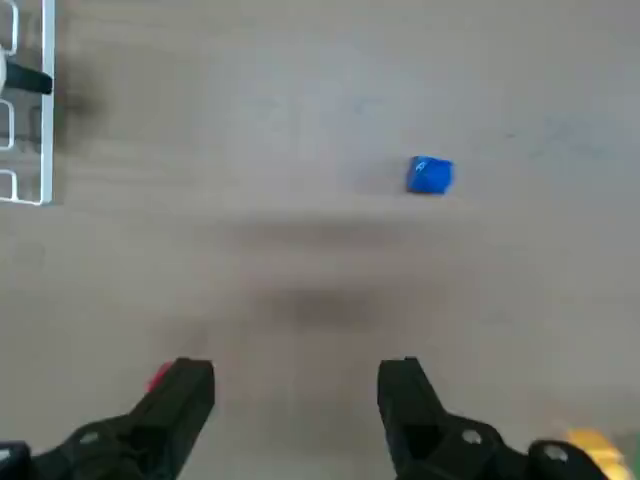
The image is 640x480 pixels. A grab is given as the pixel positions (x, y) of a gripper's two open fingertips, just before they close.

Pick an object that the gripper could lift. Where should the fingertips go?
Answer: [[416, 200], [435, 150]]

